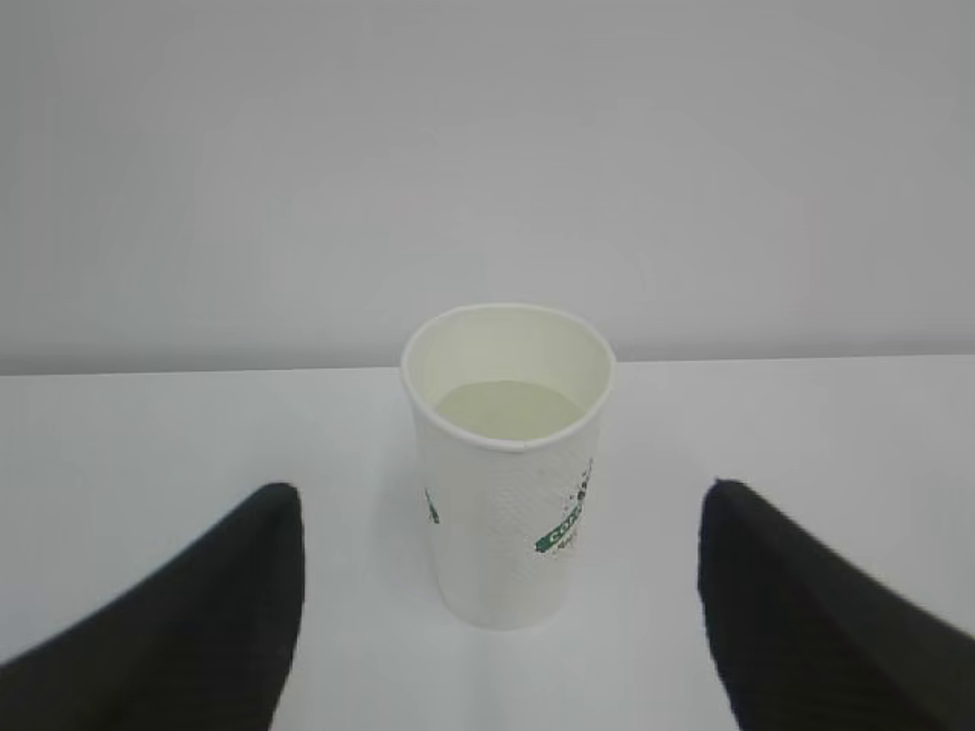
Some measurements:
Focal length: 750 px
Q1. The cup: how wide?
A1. 6.4 centimetres

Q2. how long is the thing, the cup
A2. 13.1 centimetres

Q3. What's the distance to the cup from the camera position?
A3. 23.8 centimetres

